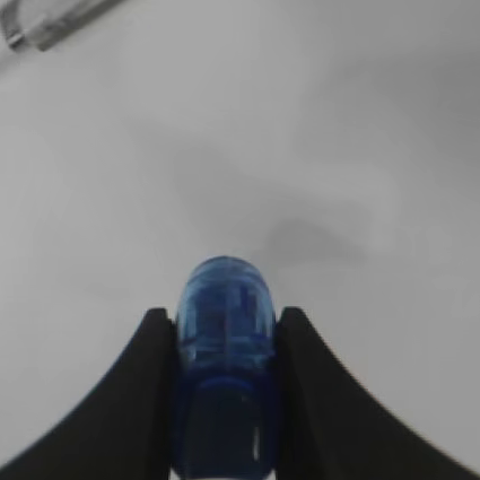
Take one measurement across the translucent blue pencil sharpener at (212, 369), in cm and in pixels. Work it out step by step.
Actual size ≈ 1.5 cm
Opposite edges: (180, 368), (272, 371)
Apparent size = √((272 - 180)² + (371 - 368)²) = 92 px
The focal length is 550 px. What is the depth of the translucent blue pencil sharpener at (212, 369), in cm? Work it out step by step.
Depth = focal length × actual size / apparent size = 550 × 1.5 / 92 = 9.0 cm
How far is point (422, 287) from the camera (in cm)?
16.9
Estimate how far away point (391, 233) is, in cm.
16.3
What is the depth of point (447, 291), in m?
0.168
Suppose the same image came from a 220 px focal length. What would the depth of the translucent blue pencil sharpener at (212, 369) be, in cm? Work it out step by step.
Depth = focal length × actual size / apparent size = 220 × 1.5 / 92 = 3.6 cm
